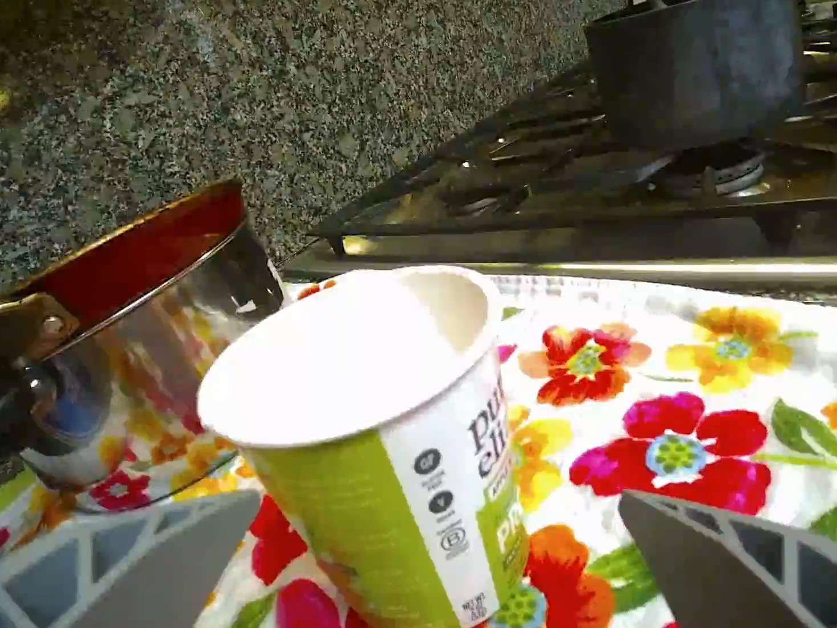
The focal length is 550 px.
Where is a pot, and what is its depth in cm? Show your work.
Position in the image: (703, 70)
Edges: (599, 92), (802, 40)
Span in pixels = √((802 − 599)² + (92 − 40)²) = 210 px
Actual span ≈ 13.6 cm
Distance from the camera = focal length × actual span ÷ span in pixels = 550 × 13.6 ÷ 210 = 35.6 cm
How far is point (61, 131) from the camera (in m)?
0.45
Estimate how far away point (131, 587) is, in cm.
7.8
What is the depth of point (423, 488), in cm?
13.0
